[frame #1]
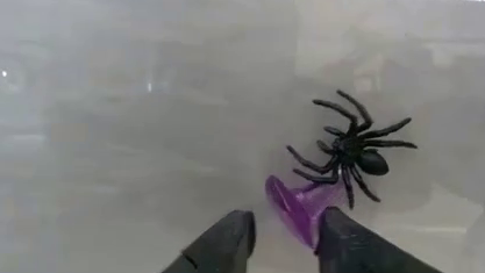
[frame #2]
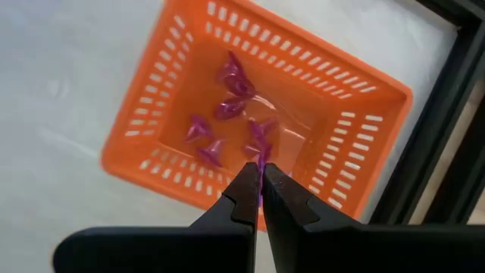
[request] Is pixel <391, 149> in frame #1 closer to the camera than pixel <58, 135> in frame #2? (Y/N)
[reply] Y
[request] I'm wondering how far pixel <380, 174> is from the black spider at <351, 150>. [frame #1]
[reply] roughly 10 millimeters
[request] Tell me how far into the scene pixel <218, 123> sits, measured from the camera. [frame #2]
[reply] roughly 186 millimeters
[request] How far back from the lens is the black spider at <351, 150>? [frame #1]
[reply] roughly 96 millimeters
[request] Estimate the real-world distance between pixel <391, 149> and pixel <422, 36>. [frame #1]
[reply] roughly 28 millimeters
